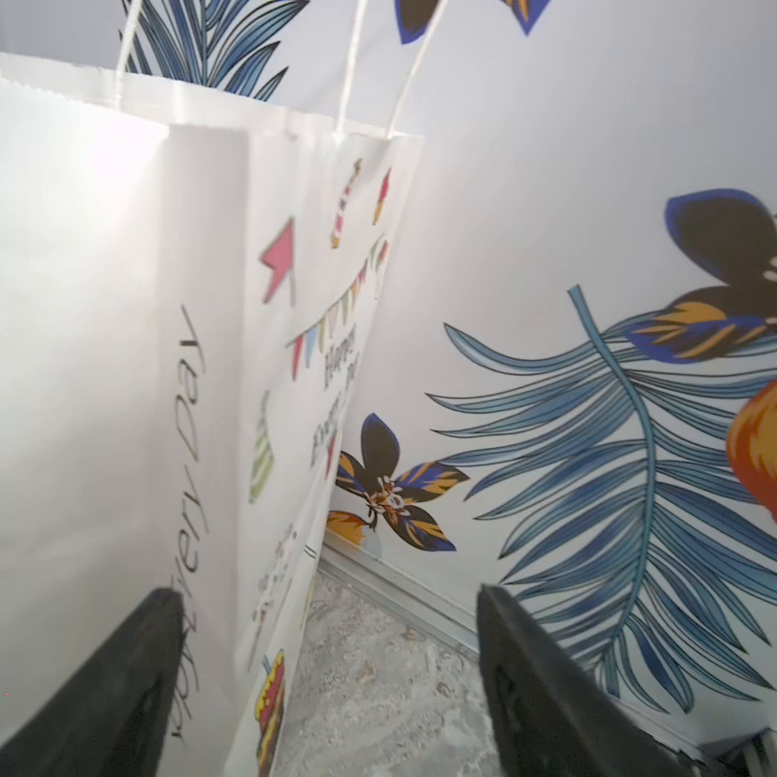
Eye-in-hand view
Operator: How far left or right of the fingertips is the bag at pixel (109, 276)? (in inches) Reply in plain English.
Robot: Looks like 2.3 inches left.
Operator: After a 4 inches push forward along its pointing axis, is the end effector still shy of the bag? True or false?
Robot: False.
